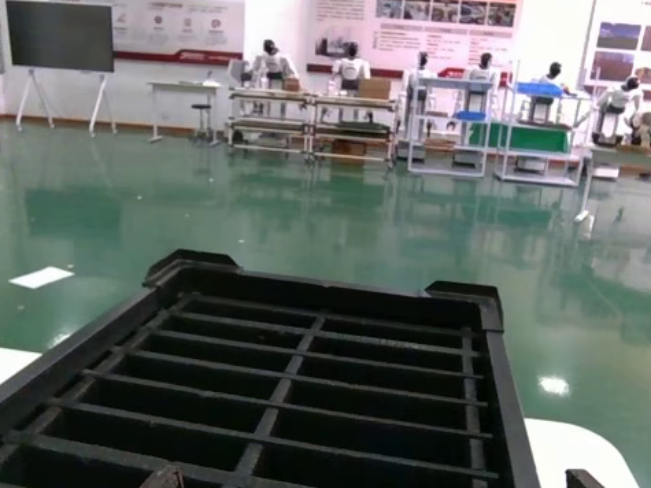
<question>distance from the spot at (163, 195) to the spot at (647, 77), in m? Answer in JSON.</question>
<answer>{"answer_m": 5.06}</answer>
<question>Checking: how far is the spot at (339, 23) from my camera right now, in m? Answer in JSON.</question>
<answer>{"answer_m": 6.21}</answer>
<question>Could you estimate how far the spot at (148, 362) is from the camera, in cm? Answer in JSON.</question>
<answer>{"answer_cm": 43}</answer>
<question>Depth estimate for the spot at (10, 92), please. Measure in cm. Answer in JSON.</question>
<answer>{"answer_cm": 660}</answer>
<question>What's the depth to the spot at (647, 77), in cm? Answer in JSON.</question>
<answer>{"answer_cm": 558}</answer>
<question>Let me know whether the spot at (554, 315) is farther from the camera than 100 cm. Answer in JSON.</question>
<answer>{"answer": true}</answer>
